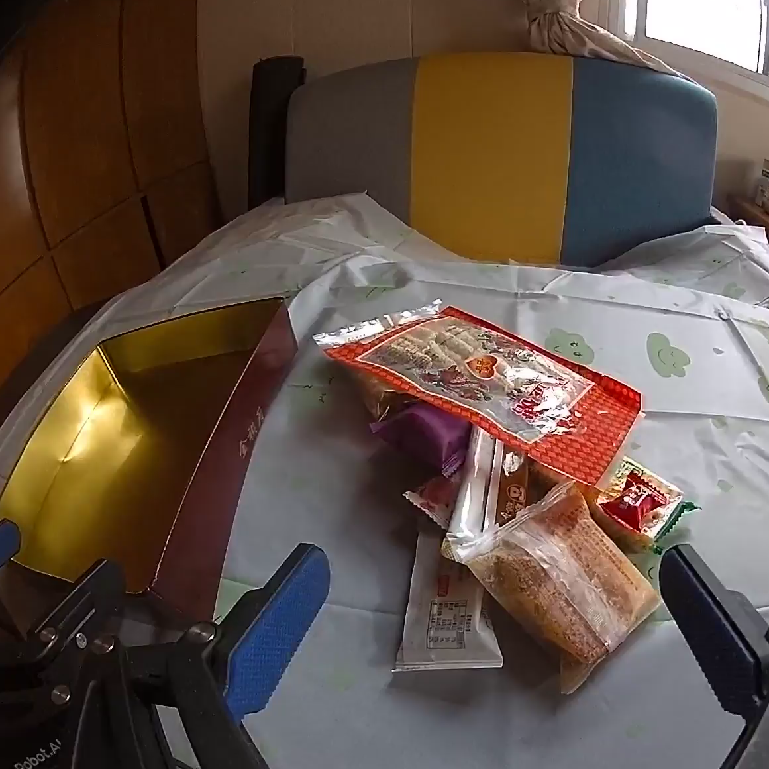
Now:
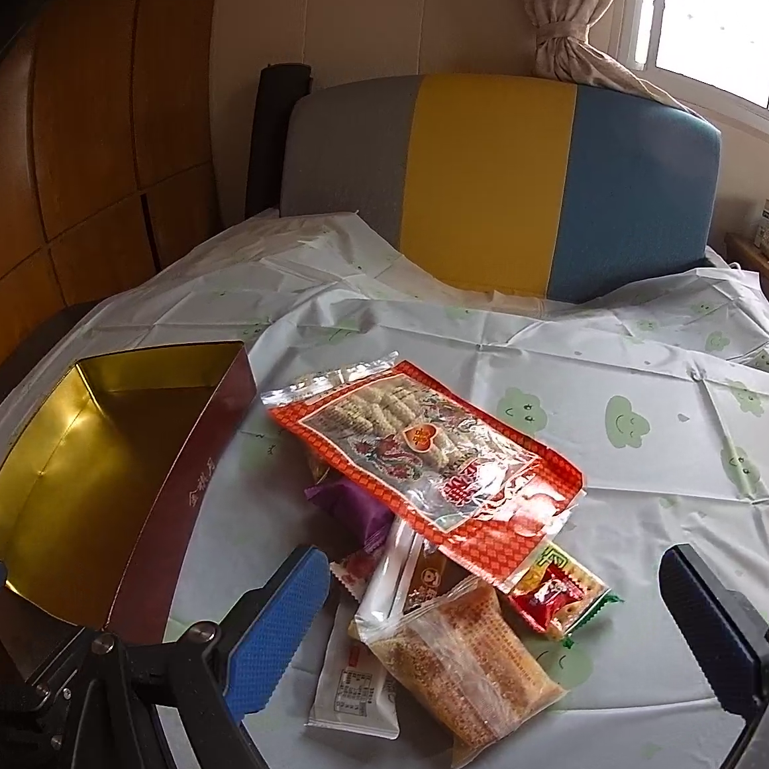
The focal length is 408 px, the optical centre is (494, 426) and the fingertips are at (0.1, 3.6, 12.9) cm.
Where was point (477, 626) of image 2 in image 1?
[575, 532]
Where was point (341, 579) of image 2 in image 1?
[420, 507]
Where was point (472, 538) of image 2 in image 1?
[556, 448]
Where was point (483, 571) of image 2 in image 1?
[572, 476]
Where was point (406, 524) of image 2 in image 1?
[483, 444]
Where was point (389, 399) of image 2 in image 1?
[444, 335]
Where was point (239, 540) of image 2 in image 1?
[296, 485]
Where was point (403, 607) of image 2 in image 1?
[496, 520]
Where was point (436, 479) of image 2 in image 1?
[506, 401]
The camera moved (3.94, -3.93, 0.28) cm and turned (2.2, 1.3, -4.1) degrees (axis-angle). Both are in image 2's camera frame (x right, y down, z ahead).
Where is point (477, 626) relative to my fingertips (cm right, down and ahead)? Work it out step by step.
Match in image 1: (575, 532)
Lens distortion: noticeable, but triangulation still works here
With the camera's turn undone = (575, 532) rotated by (-2.2, -1.3, 4.1) degrees = (558, 554)
Disparity in x = 558 − 477 = 81 px
Pixels from centre = 558 − 494 = 64 px
Depth = (focal length × move right − pixels from centre × move ahead) ÷ disparity = (408 × 3.94 − 64 × 0.28) ÷ 81 = (1607.52 − 17.92) ÷ 81 = 1589.6 ÷ 81 = 19.6 cm
Right of the camera ≈ -0.9 cm
Down from the camera ≈ 10.5 cm
From the fingertips = (right, down, depth) − fingertips = (-0.9, 10.5, 19.6) − (0.1, 3.6, 12.9) = (-1.0, 6.9, 6.7) cm
Would the fingertips close on that exact spot? no
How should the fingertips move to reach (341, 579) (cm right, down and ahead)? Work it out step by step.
Match in image 1: (420, 507)
Lens distortion: too large to triangulate
Estimated depth ≈ 21.0 cm
Right of the camera ≈ -8.7 cm
Down from the camera ≈ 8.8 cm
From the fingertips = (right, down, depth) − fingertips = (-8.7, 8.8, 21.0) − (0.1, 3.6, 12.9) = (-8.8, 5.2, 8.1) cm
Would the fingertips close on that exact spot? no
